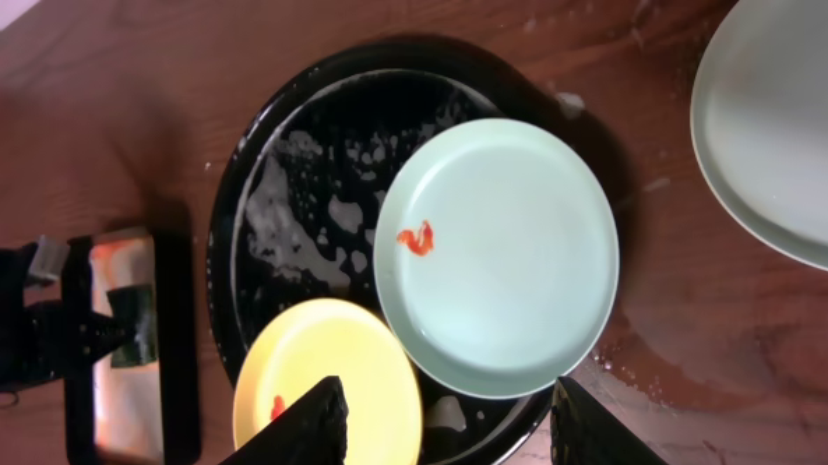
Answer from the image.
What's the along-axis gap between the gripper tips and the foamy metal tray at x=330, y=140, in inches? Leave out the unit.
13.1
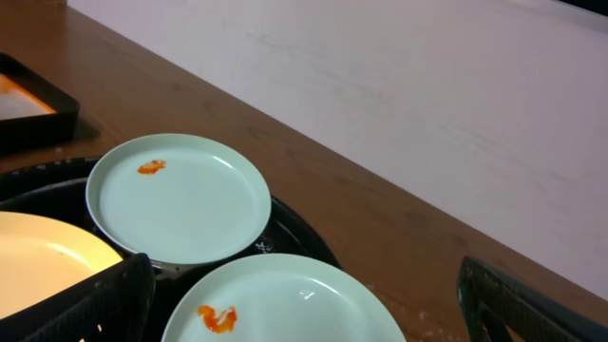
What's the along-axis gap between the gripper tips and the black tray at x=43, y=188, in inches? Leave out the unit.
7.5
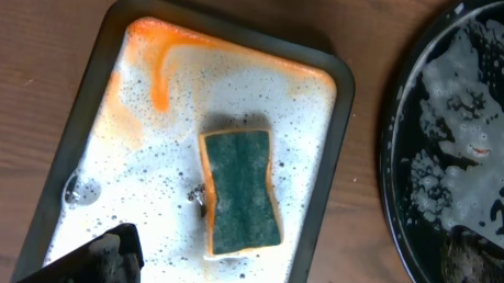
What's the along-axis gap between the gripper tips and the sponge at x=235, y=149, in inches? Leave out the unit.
6.0
